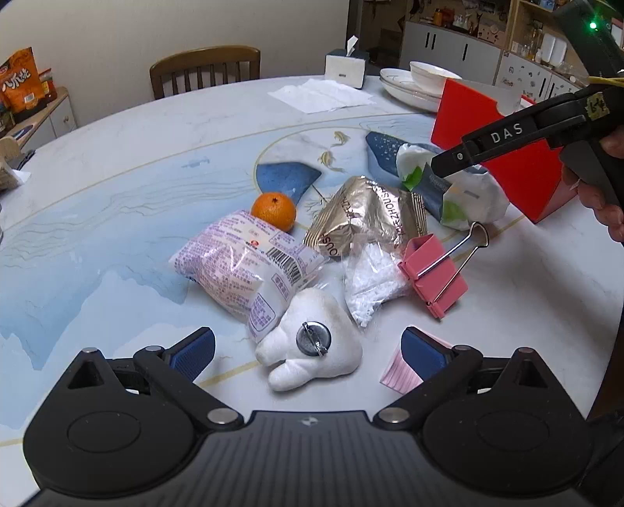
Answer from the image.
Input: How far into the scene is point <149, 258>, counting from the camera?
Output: 219mm
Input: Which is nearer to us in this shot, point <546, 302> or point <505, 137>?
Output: Point <505, 137>
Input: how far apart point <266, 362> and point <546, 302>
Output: 255mm
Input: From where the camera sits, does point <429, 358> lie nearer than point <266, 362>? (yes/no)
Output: Yes
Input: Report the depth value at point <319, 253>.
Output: 204mm
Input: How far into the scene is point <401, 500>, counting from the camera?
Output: 35mm
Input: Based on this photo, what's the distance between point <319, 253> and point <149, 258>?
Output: 141mm
